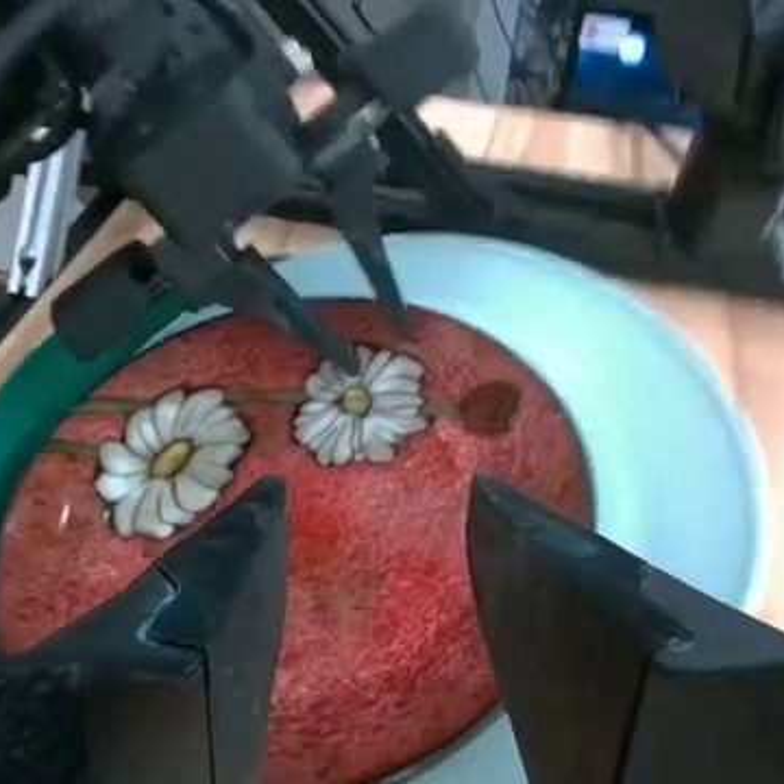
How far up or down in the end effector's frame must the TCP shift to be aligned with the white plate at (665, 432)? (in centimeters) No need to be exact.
5 cm down.
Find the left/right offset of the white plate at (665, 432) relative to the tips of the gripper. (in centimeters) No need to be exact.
11 cm to the right.
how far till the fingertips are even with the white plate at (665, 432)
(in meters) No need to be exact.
0.14 m.
